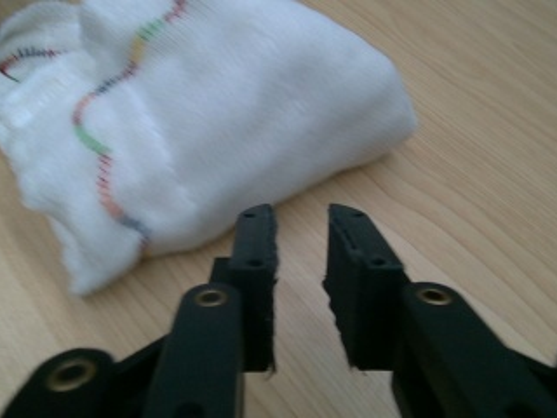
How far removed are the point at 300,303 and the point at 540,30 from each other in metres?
0.298

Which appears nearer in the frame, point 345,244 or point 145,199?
point 345,244

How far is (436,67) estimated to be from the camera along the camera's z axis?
9.67 inches

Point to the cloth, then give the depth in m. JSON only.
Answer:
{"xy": [234, 114], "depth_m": 0.138}

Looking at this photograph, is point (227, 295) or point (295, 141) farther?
point (295, 141)

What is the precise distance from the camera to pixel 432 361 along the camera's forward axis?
5.8 centimetres

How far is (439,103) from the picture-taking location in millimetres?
227

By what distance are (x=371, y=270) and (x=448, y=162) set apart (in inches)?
5.98

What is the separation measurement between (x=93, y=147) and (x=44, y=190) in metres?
0.023

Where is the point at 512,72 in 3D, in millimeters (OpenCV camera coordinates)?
(158, -92, 258)

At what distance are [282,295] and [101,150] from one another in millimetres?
88

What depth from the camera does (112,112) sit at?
14.3 centimetres

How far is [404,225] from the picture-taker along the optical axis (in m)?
0.177

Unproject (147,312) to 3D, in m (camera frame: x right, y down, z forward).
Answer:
(-0.048, 0.038, 0.136)

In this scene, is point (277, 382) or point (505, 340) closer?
point (277, 382)

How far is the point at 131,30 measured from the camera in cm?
14.2

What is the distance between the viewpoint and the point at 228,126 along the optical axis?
0.453 feet

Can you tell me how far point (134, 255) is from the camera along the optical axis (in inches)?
5.33
